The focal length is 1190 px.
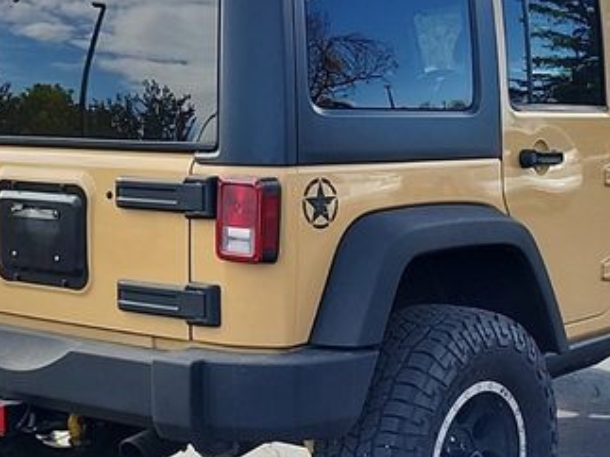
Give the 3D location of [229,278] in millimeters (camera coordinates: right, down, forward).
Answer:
(-190, 126, 3000)

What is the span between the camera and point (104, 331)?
130 inches

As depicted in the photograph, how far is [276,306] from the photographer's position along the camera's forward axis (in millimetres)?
2968

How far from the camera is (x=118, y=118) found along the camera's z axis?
328 centimetres

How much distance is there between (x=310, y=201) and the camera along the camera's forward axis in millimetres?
3013

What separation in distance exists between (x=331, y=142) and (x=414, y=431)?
79cm

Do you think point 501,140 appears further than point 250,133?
Yes

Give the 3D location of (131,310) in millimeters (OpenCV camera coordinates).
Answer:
(-464, 220, 3200)

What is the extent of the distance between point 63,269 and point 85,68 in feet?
1.85

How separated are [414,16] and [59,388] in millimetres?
1448

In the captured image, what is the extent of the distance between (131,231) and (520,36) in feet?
4.75

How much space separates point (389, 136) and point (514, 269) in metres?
0.72

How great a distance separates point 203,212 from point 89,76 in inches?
24.9

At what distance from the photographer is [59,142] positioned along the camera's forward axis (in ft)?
11.2

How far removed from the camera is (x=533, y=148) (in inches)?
148

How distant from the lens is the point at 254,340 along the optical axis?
2.99 m

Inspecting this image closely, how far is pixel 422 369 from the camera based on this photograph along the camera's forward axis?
3.18 meters

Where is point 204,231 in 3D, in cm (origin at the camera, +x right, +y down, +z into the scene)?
(-25, 1, 303)

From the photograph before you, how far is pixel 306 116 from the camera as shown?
9.95 feet

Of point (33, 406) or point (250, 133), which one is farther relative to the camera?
point (33, 406)

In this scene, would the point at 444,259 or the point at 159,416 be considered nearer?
the point at 159,416
